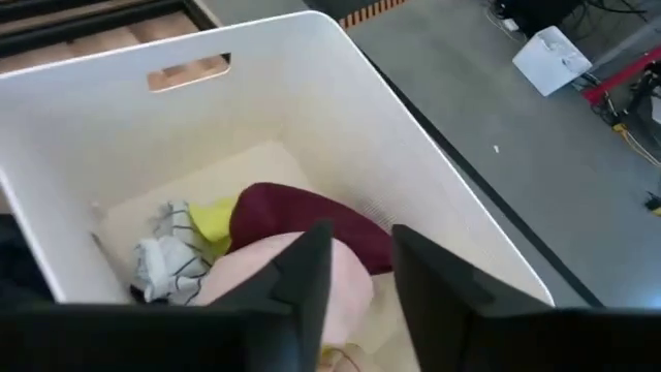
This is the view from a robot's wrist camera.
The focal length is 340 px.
[INFO] distance from the maroon garment at 300,211 to the point at 454,214: 0.145 m
[INFO] distant one of the maroon garment at 300,211, the point at 117,214: The point at 117,214
[INFO] sensor-to-point at 86,180 distance: 0.326 m
[INFO] the point at 454,214 vs the point at 220,141 closest: The point at 454,214
